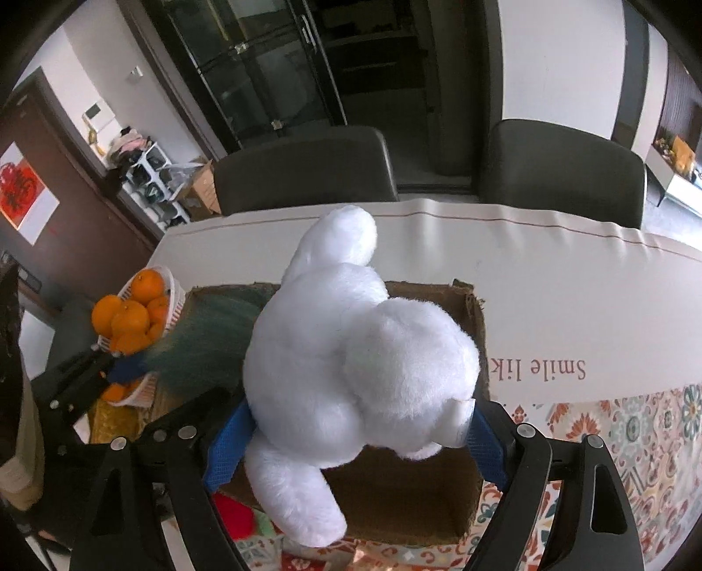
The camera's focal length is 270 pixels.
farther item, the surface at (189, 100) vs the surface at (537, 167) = surface at (189, 100)
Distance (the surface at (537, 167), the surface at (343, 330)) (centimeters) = 46
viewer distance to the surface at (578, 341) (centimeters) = 24
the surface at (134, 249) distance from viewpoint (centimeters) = 147
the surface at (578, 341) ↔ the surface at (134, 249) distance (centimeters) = 230
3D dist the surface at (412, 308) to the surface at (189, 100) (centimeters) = 166
